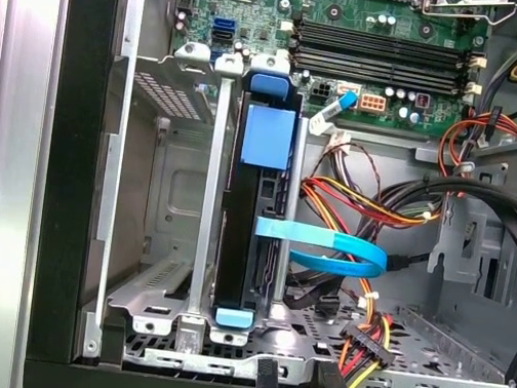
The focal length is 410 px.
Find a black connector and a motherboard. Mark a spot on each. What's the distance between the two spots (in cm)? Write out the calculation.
Black connector: pixel (361, 339), depth ≈ 17.5 cm
Motherboard: pixel (352, 31), depth ≈ 31.4 cm
Difference across the image ≈ 20.1 cm
Depth difference = 31.4 - 17.5 = 13.9 cm
Distance = √(difference across the image² + depth difference²) = √(20.1² + 13.9²) = 24.4 cm
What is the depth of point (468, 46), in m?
0.320
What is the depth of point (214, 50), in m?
0.309
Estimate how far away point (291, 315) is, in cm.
28.1
